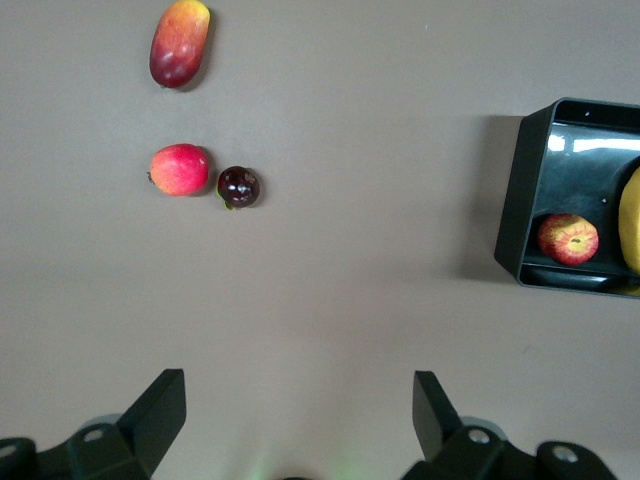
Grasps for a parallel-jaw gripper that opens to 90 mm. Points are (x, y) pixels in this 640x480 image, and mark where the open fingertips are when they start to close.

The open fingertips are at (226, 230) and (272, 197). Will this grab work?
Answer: No

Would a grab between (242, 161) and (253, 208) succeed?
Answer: Yes

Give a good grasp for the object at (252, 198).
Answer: [[232, 159], [248, 212]]

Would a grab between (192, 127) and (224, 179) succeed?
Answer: No

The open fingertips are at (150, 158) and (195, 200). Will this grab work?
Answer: Yes

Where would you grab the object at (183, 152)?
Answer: [[178, 138], [186, 201]]

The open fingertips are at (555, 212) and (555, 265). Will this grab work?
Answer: Yes

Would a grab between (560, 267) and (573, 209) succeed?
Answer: Yes

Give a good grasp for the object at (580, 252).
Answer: [[549, 265], [576, 209]]

